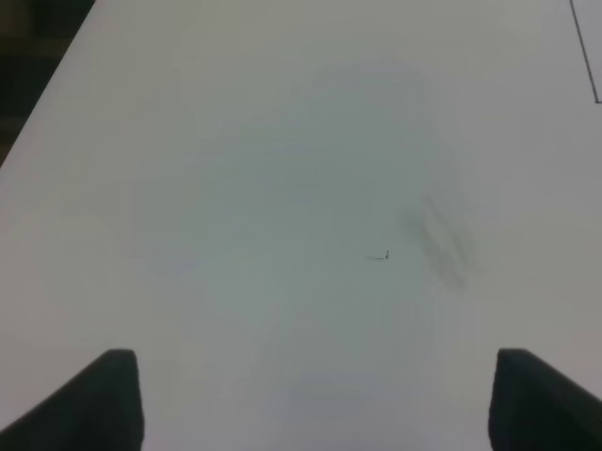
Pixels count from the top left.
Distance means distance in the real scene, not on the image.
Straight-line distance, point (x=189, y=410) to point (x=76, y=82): 0.320 m.
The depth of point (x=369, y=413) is 0.354 m.
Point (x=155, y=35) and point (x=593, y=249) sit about 0.425 m from each other.
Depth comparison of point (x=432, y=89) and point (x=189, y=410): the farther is point (x=432, y=89).
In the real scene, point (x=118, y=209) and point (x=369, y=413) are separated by 0.239 m, point to point.
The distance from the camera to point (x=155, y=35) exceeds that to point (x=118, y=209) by 0.111 m.
